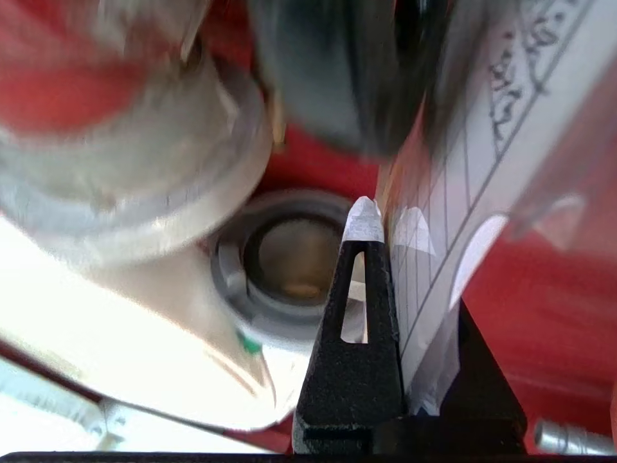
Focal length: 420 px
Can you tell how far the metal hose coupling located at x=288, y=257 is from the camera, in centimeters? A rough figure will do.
25 centimeters.
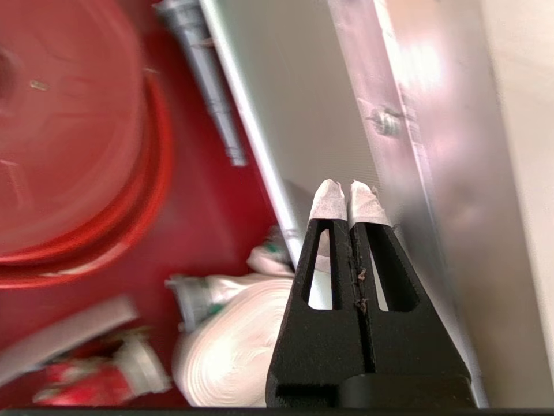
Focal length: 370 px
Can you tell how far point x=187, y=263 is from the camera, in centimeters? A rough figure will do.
73 centimeters.
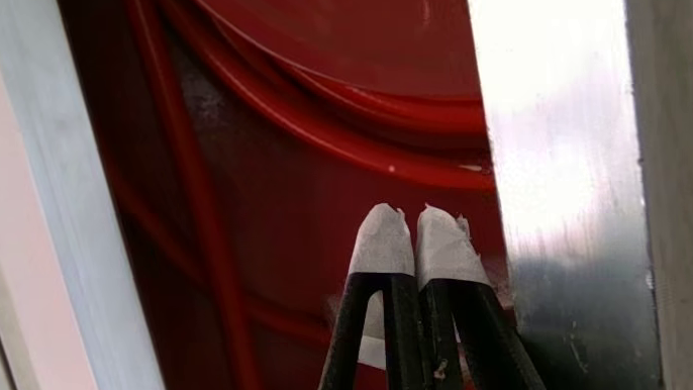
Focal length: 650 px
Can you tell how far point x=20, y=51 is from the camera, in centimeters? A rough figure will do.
34 centimeters.
